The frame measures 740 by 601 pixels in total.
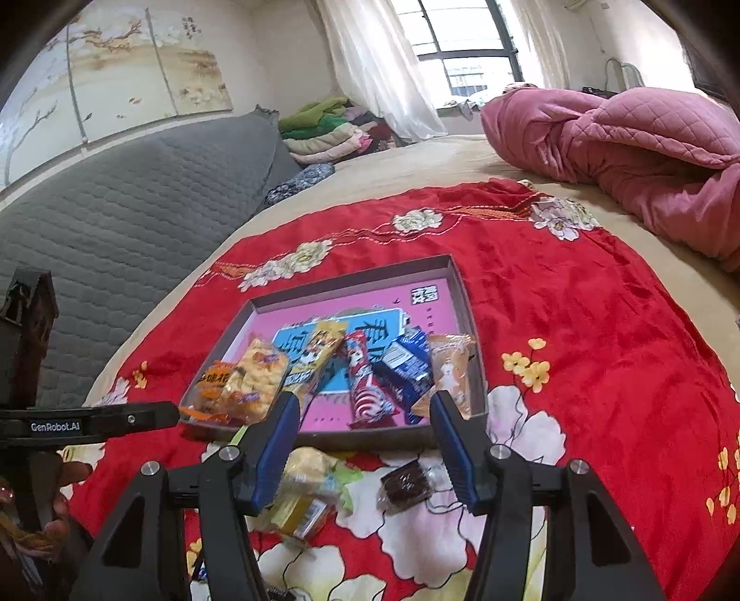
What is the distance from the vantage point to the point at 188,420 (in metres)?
0.241

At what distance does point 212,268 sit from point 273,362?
1.698 ft

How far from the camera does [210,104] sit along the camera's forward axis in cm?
112.8

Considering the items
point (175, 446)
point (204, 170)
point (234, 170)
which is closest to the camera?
point (175, 446)

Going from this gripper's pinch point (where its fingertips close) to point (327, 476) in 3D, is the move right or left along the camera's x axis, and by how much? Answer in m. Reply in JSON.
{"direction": "left", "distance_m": 0.027}

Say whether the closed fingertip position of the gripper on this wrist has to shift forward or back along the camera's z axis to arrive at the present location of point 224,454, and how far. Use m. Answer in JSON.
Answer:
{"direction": "back", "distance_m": 0.057}

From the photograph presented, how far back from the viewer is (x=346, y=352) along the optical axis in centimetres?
26.1

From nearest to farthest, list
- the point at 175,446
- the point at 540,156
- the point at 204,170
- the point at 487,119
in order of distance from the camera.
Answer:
the point at 175,446
the point at 540,156
the point at 487,119
the point at 204,170

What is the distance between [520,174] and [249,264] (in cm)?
74.9

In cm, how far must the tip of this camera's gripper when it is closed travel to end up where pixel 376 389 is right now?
8.4

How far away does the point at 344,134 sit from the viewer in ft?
5.158

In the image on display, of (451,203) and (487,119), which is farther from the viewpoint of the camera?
(487,119)

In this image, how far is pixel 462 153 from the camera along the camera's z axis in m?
0.945

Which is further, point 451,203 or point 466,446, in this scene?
point 451,203

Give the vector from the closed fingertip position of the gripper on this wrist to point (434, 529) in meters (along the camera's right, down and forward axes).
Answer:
(0.040, 0.089, 0.007)

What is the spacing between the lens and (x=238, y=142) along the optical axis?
1.143 metres

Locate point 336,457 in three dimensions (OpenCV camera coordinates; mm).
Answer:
(-23, 103, 200)

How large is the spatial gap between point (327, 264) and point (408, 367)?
29.8cm

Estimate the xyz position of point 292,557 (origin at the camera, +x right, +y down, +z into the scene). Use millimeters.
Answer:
(-51, 160, 140)

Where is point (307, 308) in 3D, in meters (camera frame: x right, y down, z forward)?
(-0.082, -0.021, 0.388)

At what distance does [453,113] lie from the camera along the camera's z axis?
82.71 inches

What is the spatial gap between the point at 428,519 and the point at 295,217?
0.850 metres

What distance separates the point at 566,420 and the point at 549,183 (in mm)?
640

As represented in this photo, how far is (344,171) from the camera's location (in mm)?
1287

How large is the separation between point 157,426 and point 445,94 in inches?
143.01

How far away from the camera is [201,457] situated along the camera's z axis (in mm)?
223

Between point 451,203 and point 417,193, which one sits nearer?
point 451,203
